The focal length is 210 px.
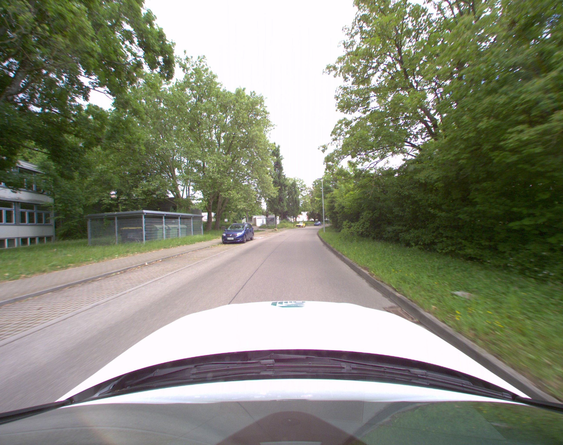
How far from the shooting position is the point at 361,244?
10047 millimetres

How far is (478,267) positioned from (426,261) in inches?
45.6

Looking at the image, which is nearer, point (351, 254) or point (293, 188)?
point (351, 254)

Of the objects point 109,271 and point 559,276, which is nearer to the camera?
point 559,276

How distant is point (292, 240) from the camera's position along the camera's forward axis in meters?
17.6

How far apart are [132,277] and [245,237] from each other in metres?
10.1

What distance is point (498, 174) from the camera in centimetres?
458

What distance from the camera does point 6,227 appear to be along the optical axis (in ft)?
71.7

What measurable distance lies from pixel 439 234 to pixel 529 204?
2685 mm

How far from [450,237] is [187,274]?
936cm

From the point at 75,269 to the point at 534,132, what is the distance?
12.1 metres

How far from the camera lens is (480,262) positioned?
5909mm

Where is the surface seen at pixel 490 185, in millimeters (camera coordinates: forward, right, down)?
(5048, 4923, -849)

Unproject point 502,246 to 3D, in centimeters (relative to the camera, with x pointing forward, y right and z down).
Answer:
(529, 544, 62)

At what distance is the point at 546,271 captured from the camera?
393cm

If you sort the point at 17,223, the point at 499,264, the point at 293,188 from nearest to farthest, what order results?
the point at 499,264 < the point at 17,223 < the point at 293,188

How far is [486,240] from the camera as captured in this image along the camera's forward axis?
5.89 meters

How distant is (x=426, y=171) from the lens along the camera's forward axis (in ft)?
23.6

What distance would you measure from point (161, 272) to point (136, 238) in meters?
10.6

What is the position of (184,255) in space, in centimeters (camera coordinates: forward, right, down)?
(1051, -502, 169)

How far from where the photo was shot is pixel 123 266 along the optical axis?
302 inches

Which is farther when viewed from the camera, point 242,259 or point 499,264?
point 242,259

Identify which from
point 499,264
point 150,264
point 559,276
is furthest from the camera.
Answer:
point 150,264
